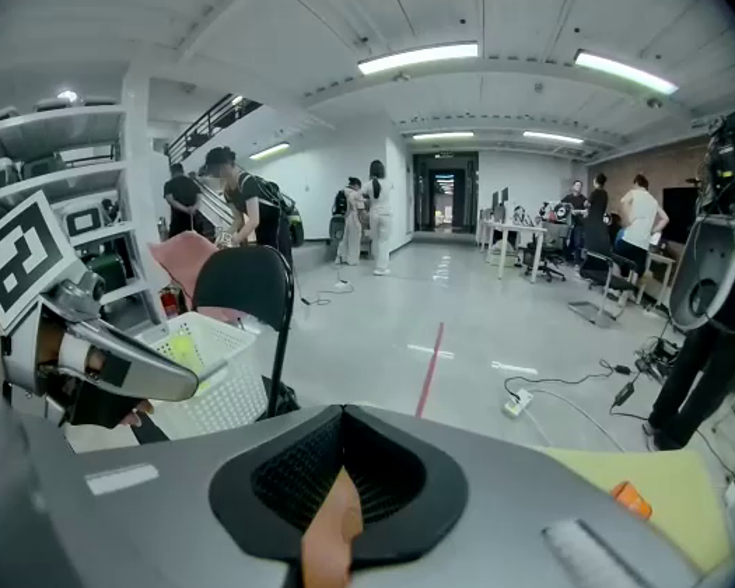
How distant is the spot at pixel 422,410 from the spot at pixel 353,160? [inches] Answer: Roughly 169.6 in in a straight line.
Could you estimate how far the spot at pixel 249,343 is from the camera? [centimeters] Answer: 37.3 cm.
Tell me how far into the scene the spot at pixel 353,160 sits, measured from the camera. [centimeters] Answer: Roughly 377.8 cm.
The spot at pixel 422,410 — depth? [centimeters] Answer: 90.7 cm.
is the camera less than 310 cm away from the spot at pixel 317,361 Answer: Yes.
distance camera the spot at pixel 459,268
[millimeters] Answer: Estimated at 3250 mm.
